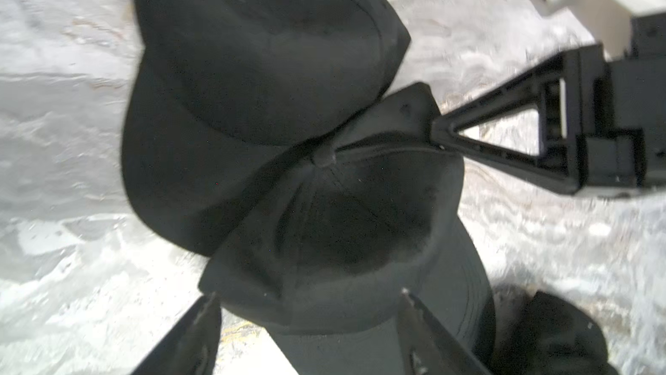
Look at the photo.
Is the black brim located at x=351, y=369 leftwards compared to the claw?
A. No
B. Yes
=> A.
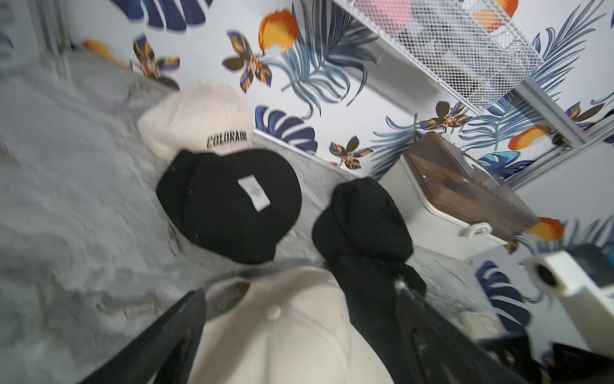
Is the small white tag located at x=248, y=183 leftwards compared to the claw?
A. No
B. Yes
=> B.
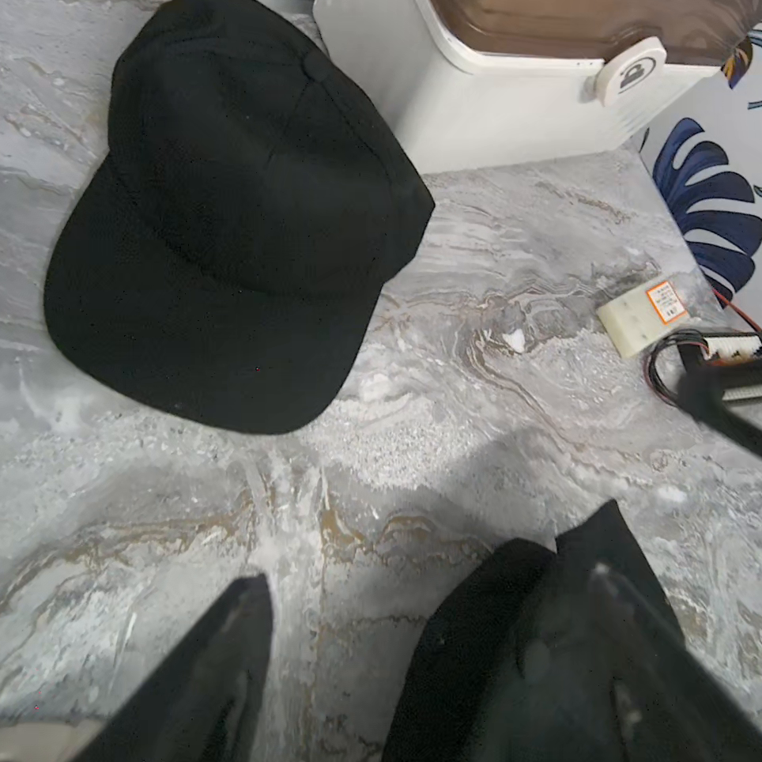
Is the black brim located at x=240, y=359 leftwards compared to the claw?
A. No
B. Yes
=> B.
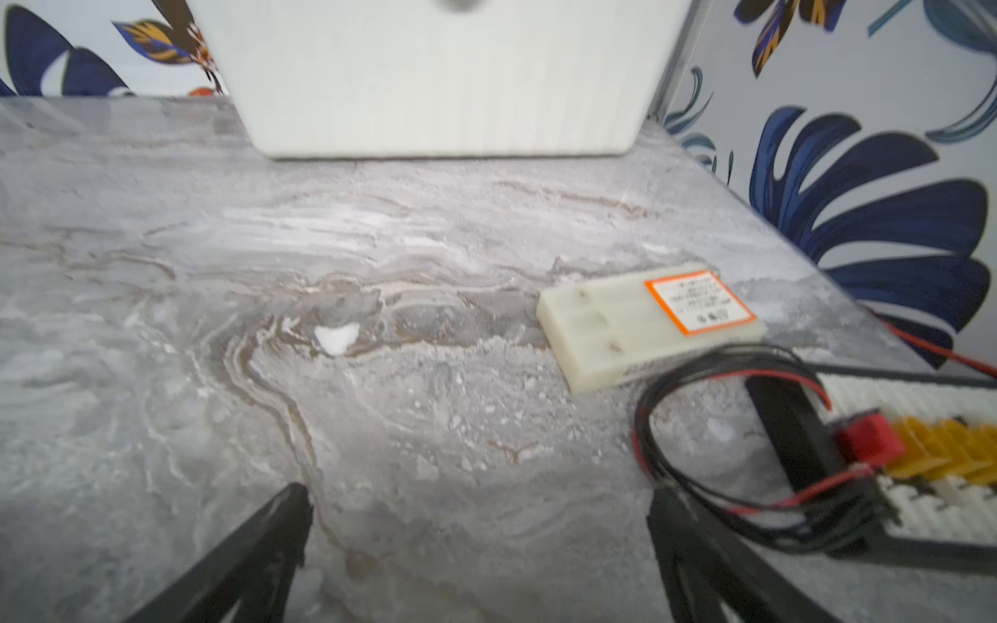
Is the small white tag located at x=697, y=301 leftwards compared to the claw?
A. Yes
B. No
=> B.
